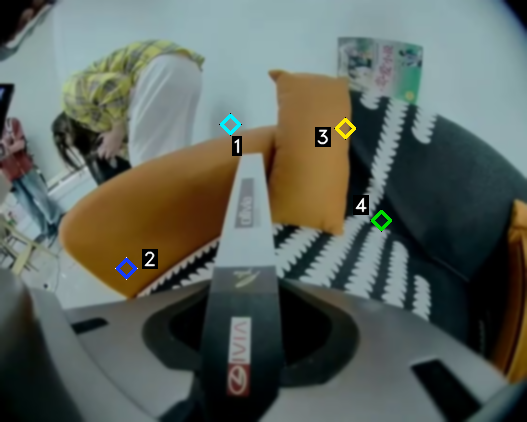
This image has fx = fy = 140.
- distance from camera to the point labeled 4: 30 centimeters
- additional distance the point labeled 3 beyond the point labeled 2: 8 centimeters
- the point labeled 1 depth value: 68 centimeters
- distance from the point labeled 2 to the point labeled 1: 75 centimeters
